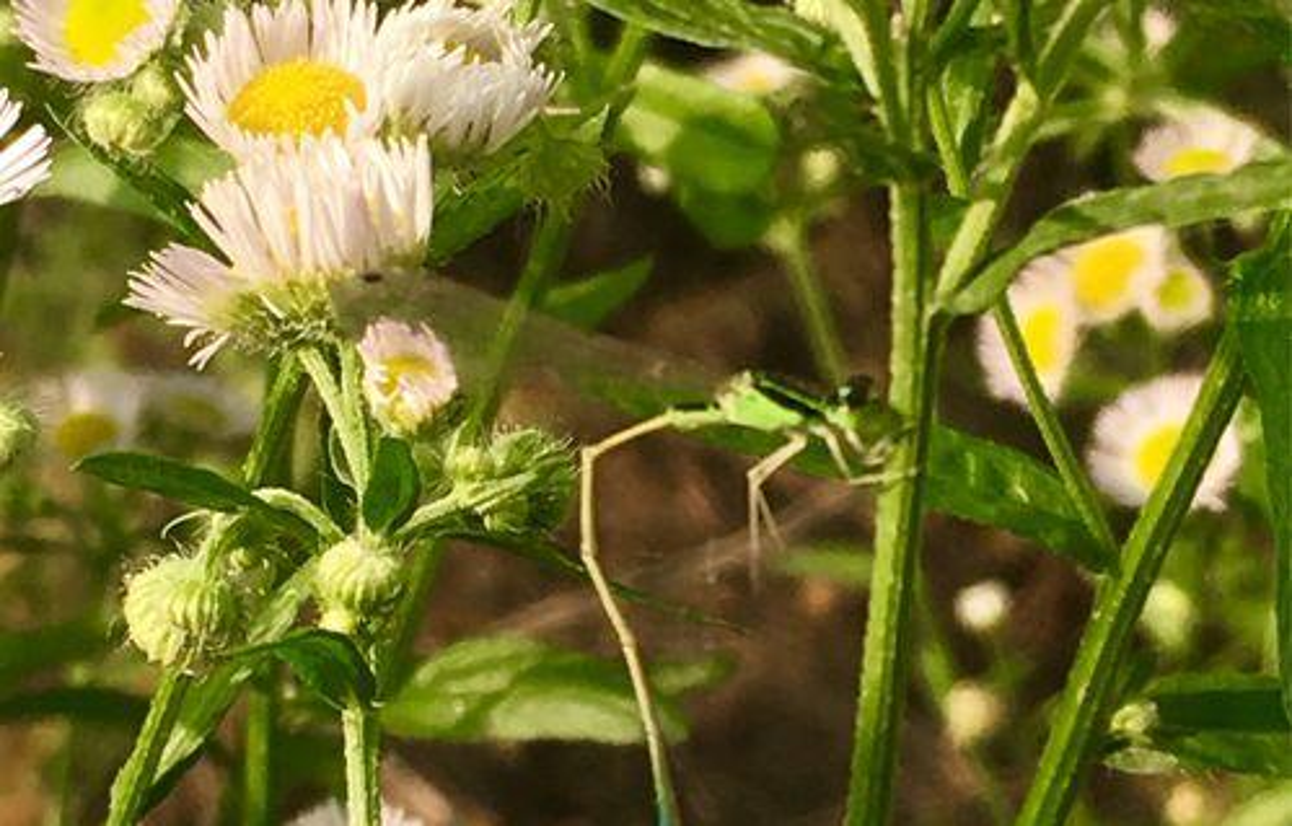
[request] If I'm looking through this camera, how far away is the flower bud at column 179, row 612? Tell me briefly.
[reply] Depth: 21 cm.
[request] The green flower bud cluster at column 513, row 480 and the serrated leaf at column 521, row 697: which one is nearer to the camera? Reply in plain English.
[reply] The green flower bud cluster, by the look of it.
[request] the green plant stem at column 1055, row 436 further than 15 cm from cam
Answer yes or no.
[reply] yes
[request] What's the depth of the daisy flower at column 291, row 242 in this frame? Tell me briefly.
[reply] Somewhere near 20 cm.
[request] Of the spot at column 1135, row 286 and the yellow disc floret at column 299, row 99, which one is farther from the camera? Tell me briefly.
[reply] Farther: the spot at column 1135, row 286
